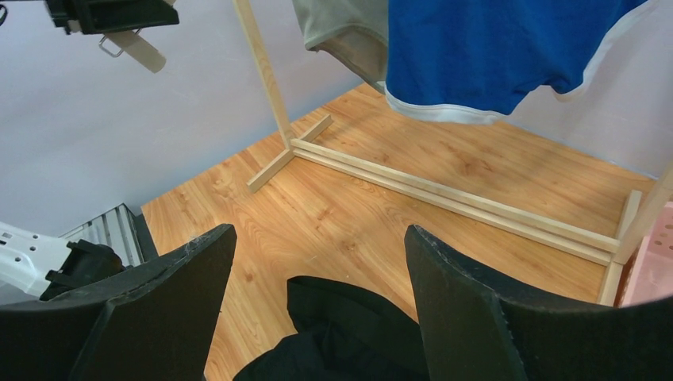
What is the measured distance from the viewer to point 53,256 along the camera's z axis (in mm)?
429

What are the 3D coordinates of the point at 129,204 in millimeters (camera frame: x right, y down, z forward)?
(-463, 36, 771)

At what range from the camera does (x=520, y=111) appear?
26.12 inches

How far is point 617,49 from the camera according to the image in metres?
0.48

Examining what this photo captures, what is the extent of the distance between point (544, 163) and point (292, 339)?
0.52m

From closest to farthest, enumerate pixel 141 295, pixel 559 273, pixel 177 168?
pixel 141 295, pixel 559 273, pixel 177 168

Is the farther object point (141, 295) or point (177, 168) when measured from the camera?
point (177, 168)

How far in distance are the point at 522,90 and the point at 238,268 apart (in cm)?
47.9

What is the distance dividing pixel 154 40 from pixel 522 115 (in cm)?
72.6

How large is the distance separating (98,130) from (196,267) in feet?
2.33

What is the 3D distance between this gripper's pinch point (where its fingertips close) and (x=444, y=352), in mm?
70

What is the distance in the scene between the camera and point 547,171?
0.59m

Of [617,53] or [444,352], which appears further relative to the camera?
[617,53]

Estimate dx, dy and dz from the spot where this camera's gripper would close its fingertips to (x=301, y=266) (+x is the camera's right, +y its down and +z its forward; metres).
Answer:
(-0.045, 0.105, 0.400)

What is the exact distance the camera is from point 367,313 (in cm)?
43.9

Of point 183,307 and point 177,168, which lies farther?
point 177,168

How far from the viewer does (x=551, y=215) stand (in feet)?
1.71

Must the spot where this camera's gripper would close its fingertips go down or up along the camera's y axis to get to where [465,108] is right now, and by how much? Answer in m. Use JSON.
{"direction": "up", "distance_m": 0.100}

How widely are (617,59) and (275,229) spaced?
1.941ft

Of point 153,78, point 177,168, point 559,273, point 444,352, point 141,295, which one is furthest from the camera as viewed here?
point 177,168

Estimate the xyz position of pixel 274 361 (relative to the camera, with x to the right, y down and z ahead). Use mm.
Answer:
(-72, 212, 417)

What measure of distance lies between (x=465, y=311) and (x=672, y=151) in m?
0.63

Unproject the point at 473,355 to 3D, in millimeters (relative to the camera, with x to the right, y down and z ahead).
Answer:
(32, 38, 78)

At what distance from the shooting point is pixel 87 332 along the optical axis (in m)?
0.06

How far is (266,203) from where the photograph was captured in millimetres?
672

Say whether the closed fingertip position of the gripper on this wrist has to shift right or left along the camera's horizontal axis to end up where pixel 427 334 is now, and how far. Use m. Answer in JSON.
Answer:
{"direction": "right", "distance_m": 0.038}

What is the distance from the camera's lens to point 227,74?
75.4cm
